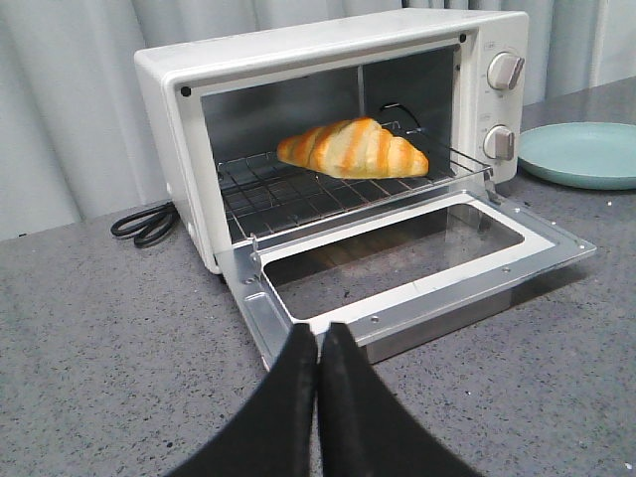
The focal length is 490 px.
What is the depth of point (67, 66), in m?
0.573
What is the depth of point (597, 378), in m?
0.328
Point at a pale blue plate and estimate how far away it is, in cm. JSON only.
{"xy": [577, 154], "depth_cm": 64.8}
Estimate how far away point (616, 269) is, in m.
0.431
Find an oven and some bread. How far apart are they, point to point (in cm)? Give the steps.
Oven: pixel (402, 258), depth ~ 47.7 cm
Bread: pixel (354, 148), depth ~ 44.8 cm
Gap in the image plane ~ 11.5 cm
Depth gap = 47.7 - 44.8 = 2.9 cm
Distance = sqrt(gap in the image plane**2 + depth gap**2) = sqrt(11.5**2 + 2.9**2) = 11.9 cm
